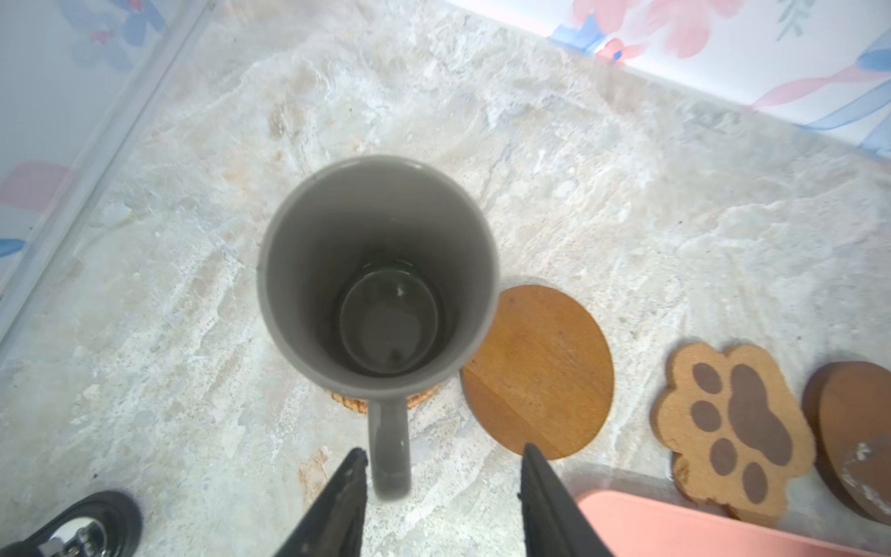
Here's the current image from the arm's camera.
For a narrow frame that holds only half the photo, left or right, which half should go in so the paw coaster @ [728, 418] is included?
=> right
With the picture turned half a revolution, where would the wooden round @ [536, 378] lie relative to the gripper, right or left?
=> left
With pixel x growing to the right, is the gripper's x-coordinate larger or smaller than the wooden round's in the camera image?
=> smaller
